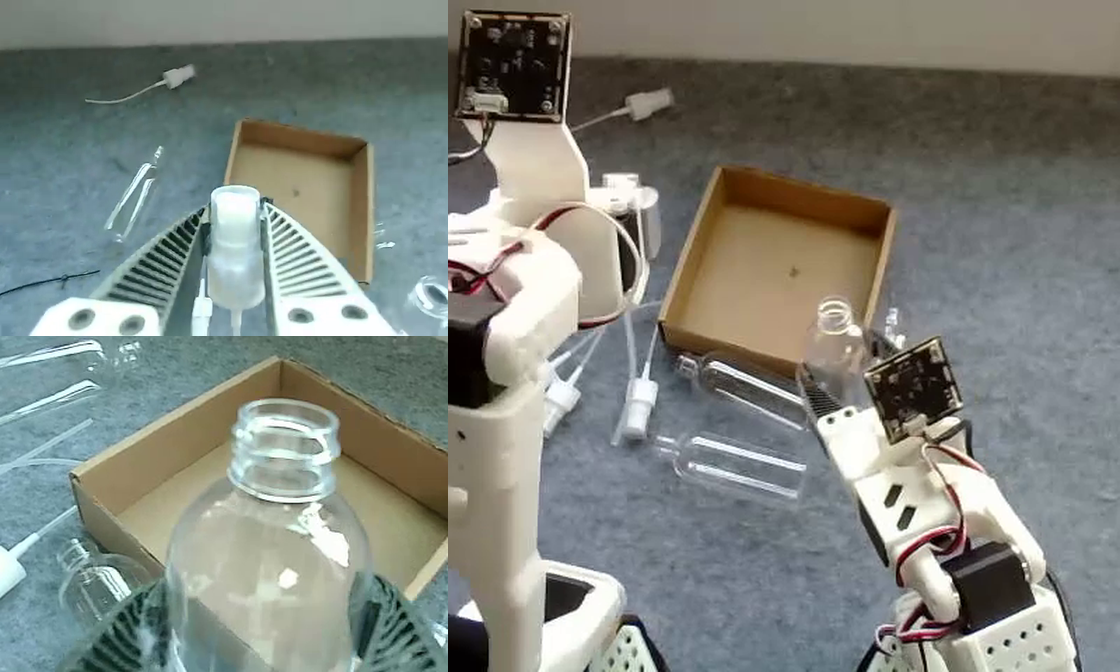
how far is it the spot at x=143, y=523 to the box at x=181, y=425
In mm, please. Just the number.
56
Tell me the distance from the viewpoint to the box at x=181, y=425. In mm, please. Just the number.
293
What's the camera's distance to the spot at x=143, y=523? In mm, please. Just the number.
290
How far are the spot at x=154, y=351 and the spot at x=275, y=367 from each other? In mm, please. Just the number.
109
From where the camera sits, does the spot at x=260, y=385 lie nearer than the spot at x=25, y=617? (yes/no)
No
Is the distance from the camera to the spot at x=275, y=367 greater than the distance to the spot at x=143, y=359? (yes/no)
No
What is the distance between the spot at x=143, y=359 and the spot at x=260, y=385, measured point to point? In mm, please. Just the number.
104
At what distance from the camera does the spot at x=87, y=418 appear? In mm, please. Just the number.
343
